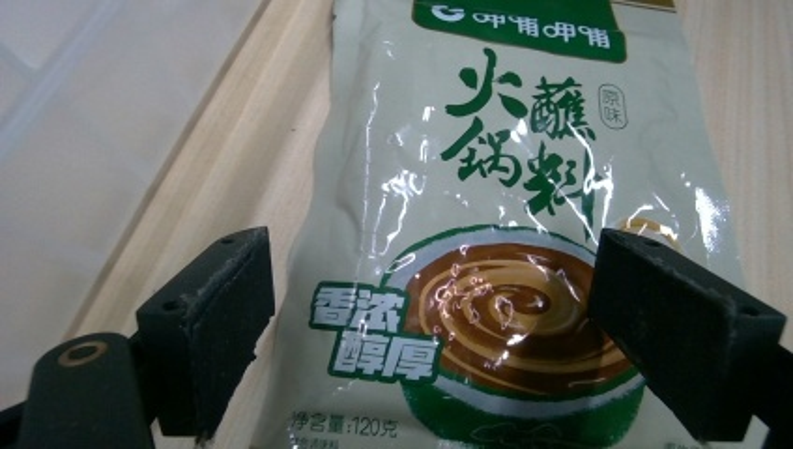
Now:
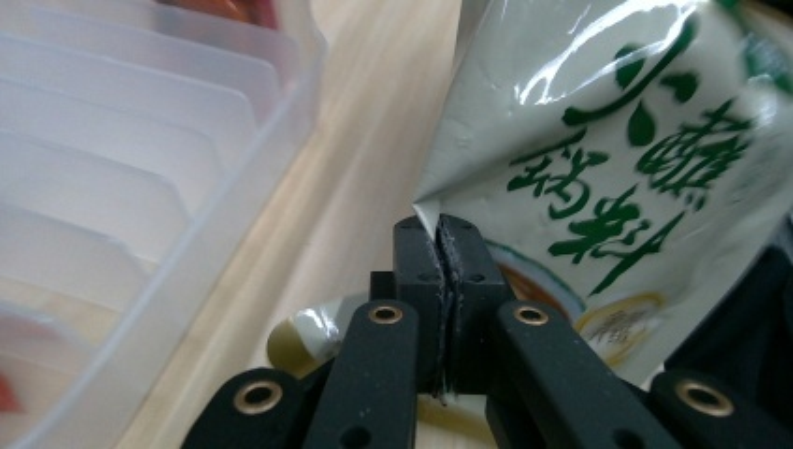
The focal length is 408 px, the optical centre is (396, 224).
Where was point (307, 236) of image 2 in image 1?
[291, 121]
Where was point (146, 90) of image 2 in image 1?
out of view
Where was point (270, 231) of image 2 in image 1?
[234, 113]
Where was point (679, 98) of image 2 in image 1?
moved
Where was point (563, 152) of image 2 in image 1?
moved
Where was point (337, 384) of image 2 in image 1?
on the gripper
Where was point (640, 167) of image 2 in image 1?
moved
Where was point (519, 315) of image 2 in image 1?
on the gripper
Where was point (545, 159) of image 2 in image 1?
moved
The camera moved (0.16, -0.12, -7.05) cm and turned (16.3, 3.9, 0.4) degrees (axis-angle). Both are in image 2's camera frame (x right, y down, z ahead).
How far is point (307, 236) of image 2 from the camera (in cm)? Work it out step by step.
Match in image 1: (291, 121)
Lens distortion: small
Without the rotation = (291, 121) rotated by (-16.3, -3.9, -0.4) degrees = (264, 239)
Parallax in x = 264 - 307 = -43 px
Pixels from centre = 264 - 396 = -132 px
Depth = (focal length · move right - pixels from centre · move ahead) / parallax = (408 · 0.16 - (-132) · (-7.05)) / (-43) = (65.28 - 930.6) / (-43) = -865.32 / (-43) = 20.1 cm
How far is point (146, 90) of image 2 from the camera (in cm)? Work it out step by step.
Match in image 1: out of view, so can't triangulate
Depth ≈ 23.0 cm
